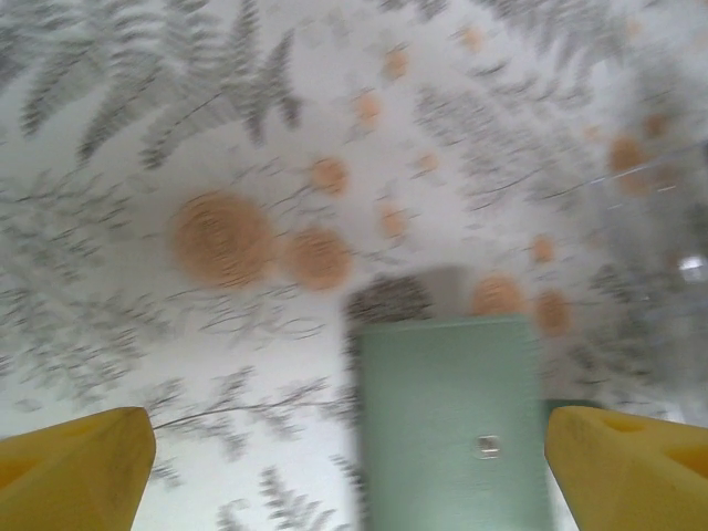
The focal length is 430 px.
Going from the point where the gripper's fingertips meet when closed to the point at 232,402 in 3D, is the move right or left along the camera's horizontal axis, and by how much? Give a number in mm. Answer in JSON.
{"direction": "left", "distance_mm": 50}

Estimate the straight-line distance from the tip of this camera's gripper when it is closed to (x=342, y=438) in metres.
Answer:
0.099

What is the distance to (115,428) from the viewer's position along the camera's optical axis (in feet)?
0.246

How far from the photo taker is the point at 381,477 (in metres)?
0.172

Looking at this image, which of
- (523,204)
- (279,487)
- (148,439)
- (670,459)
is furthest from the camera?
(523,204)

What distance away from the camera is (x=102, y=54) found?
0.536 ft

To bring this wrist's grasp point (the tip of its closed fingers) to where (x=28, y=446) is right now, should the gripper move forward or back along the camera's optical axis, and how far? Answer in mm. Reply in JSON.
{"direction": "back", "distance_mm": 27}

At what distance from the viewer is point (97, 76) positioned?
162 mm

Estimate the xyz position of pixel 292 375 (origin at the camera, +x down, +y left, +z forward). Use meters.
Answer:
(0.045, 0.027, 0.178)

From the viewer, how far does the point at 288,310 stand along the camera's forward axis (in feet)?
0.596

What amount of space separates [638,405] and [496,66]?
233mm

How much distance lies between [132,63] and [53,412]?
131 millimetres

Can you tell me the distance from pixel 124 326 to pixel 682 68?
0.463 metres

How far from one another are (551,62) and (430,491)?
0.275m

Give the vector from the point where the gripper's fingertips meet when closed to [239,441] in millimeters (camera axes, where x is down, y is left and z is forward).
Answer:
(33, 47, 71)

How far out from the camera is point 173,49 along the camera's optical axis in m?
0.176

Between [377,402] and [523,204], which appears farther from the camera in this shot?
[523,204]

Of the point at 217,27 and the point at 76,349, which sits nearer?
the point at 76,349

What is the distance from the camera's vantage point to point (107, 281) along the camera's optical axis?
153 mm

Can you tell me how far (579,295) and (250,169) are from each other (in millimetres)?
209

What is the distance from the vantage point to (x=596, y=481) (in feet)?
0.270

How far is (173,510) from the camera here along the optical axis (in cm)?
15.2

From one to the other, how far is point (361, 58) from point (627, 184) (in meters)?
0.216

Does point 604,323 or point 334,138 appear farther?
point 604,323

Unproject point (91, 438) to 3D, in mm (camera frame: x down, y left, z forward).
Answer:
(28, 43, 69)

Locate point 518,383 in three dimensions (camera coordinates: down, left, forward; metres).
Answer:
(0.048, -0.065, 0.175)

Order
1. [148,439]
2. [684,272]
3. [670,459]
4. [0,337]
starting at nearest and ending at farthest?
[670,459] → [148,439] → [0,337] → [684,272]
